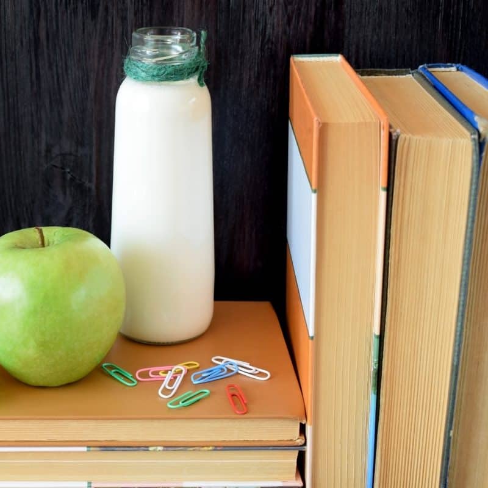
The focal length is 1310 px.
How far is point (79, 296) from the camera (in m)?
0.63
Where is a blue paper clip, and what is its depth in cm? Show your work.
Location: (214, 373)
Endpoints: (191, 380), (236, 366)
Size in pixels = sqrt((236 - 191)^2 + (380 - 366)^2) = 47 px
Real size ≈ 2.4 cm
Distance from the camera = focal length * real size / size in pixels = 1310 * 2.4 / 47 = 66.9 cm
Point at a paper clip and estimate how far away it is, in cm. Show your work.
Location: (243, 368)
Endpoints: (213, 357), (269, 377)
Size in pixels = sqrt((269 - 213)^2 + (377 - 357)^2) = 59 px
Real size ≈ 3.1 cm
Distance from the camera = focal length * real size / size in pixels = 1310 * 3.1 / 59 = 68.8 cm
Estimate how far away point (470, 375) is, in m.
0.61
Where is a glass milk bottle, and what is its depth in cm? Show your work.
Location: (163, 187)
Endpoints: (163, 29), (165, 343)
Size in pixels = sqrt((165 - 163)^2 + (343 - 29)^2) = 314 px
Real size ≈ 16.0 cm
Distance from the camera = focal length * real size / size in pixels = 1310 * 16.0 / 314 = 66.8 cm
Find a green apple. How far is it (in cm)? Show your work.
Location: (47, 303)
Endpoints: (38, 227), (56, 385)
Size in pixels = sqrt((56 - 38)^2 + (385 - 227)^2) = 159 px
Real size ≈ 7.6 cm
Distance from the camera = focal length * real size / size in pixels = 1310 * 7.6 / 159 = 62.6 cm
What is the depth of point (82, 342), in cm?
63.5
